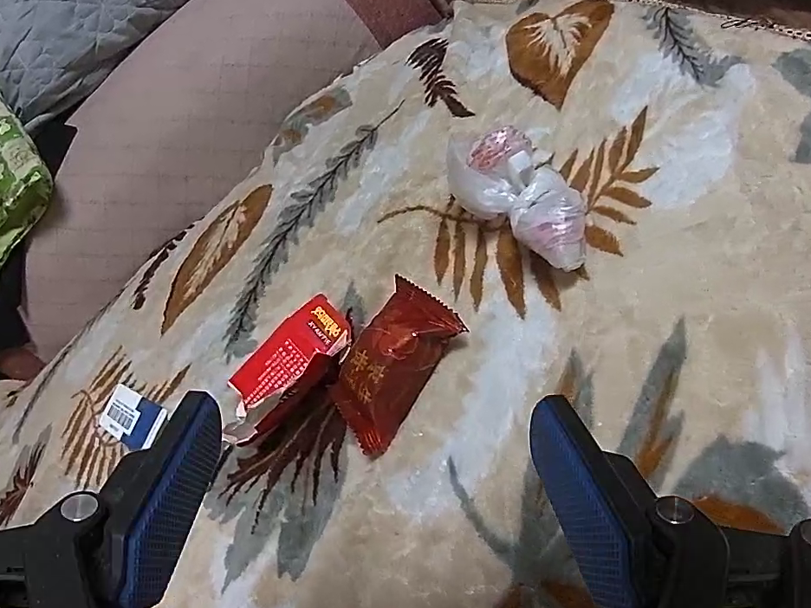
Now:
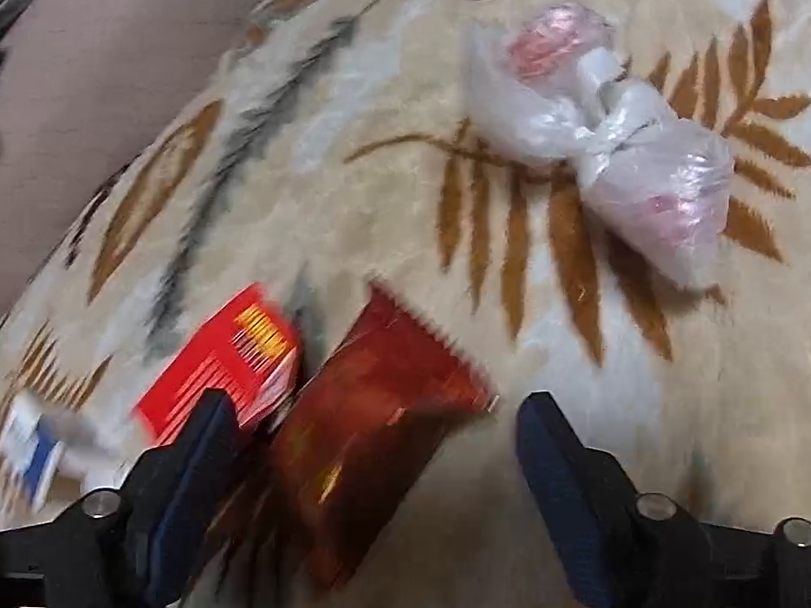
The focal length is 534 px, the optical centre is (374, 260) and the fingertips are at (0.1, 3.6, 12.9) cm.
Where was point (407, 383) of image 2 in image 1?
[420, 321]
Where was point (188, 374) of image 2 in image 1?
[269, 356]
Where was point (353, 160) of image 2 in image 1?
[381, 222]
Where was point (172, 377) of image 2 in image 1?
[255, 362]
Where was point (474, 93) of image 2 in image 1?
[454, 180]
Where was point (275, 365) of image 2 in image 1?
[337, 337]
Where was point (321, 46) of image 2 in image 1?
[350, 147]
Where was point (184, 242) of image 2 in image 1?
[252, 283]
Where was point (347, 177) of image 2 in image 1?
[377, 232]
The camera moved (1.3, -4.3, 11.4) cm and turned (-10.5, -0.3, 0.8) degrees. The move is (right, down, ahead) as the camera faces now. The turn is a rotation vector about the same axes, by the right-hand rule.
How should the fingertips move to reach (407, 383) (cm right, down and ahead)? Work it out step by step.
Same point in image 1: (420, 321)
Lens distortion: small
Without the rotation = (420, 321) rotated by (10.5, 0.3, -0.8) degrees = (423, 222)
Parallax in y = 222 - 383 = -161 px
Pixels from centre = 222 - 260 = -38 px
Depth = (focal length * move down - pixels from centre * move ahead) / parallax = (534 * (-4.3) - (-38) * 11.4) / (-161) = (-2296.2 - (-433.2)) / (-161) = -1863 / (-161) = 11.6 cm
Right of the camera = (x - centre x) * depth / focal length = (407 - 374) * 11.6 / 534 = 0.7 cm
Down from the camera = (y - centre y) * depth / focal length = (383 - 260) * 11.6 / 534 = 2.7 cm
Offset = (right, down, depth) - fingertips = (0.7, 2.7, 11.6) - (0.1, 3.6, 12.9) = (0.6, -0.9, -1.3) cm
Would closing now pinch that exact spot? maybe
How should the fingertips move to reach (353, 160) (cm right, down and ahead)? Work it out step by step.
Same point in image 1: (381, 222)
Lens distortion: too large to triangulate
Estimated depth: about 21.1 cm
Right of the camera = (x - centre x) * depth / focal length = (353 - 374) * 21.1 / 534 = -0.8 cm
Down from the camera = (y - centre y) * depth / focal length = (160 - 260) * 21.1 / 534 = -4.0 cm
Offset = (right, down, depth) - fingertips = (-0.8, -4.0, 21.1) - (0.1, 3.6, 12.9) = (-0.9, -7.6, 8.2) cm
Would closing now pinch that exact spot? no
